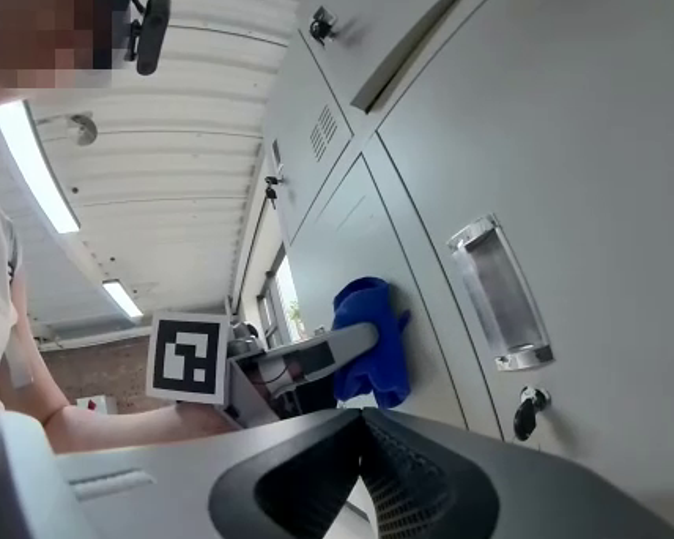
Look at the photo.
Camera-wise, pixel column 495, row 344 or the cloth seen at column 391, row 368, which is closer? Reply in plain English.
Between pixel column 495, row 344 and the cloth seen at column 391, row 368, the one more in the foreground is pixel column 495, row 344.
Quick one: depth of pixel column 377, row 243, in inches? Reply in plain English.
In camera coordinates, pixel column 377, row 243 has a depth of 9.8in.
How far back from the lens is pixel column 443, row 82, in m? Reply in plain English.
From the viewpoint of this photo, pixel column 443, row 82 is 0.161m away.
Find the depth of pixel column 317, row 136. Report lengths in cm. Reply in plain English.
The range from the camera to pixel column 317, row 136 is 35.2cm.
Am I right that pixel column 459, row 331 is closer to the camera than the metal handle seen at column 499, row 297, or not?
No.
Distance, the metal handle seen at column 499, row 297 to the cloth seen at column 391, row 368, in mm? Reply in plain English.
The 3D distance between the metal handle seen at column 499, row 297 and the cloth seen at column 391, row 368 comes to 112mm.
